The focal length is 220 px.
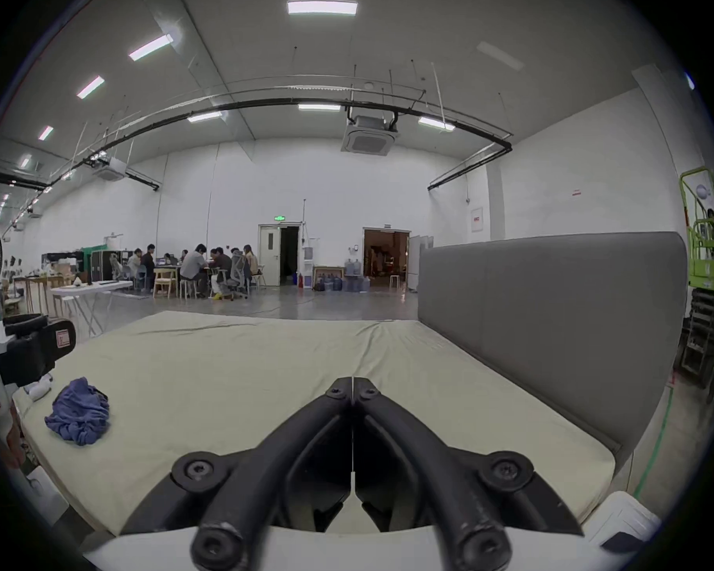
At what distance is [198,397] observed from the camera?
487 millimetres

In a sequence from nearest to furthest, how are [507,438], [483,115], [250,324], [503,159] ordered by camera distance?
[507,438] < [250,324] < [483,115] < [503,159]

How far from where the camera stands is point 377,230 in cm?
742.9

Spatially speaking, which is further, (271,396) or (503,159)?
(503,159)

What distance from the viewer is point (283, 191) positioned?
6.691 metres

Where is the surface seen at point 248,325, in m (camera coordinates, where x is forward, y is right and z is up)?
(1.206, -0.645, -0.243)

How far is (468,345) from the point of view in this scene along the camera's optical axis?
91.4 centimetres

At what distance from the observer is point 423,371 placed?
776mm

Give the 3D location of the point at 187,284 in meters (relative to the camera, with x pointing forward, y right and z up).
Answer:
(4.108, -3.856, -0.001)

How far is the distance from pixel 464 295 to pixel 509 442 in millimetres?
702

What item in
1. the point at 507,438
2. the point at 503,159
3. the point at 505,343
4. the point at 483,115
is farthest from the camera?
the point at 503,159

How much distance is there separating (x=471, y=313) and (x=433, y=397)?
46.0 centimetres

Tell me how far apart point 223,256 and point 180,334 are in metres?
4.026

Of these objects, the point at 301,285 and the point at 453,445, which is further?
the point at 301,285

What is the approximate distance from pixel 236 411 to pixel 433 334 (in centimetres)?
104.4

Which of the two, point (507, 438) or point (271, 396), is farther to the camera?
point (271, 396)

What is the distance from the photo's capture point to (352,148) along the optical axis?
403.8cm

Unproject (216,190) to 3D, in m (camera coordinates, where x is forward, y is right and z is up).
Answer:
(6.263, -4.878, 3.313)

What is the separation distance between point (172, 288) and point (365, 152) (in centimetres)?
557.7

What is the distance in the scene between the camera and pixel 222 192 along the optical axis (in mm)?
6321

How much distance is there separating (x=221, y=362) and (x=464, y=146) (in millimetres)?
8996

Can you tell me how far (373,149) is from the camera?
4057 millimetres

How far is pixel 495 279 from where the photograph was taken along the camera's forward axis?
748 millimetres
